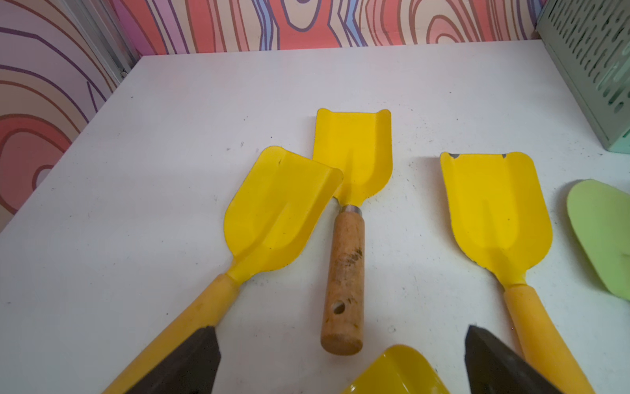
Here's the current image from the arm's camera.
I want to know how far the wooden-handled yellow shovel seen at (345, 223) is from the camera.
Maybe 6.9 inches.

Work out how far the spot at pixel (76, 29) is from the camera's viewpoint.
14.0 inches, roughly.

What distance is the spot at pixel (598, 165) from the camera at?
Its depth is about 8.3 inches.

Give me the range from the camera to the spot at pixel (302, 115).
I'd say 11.3 inches.

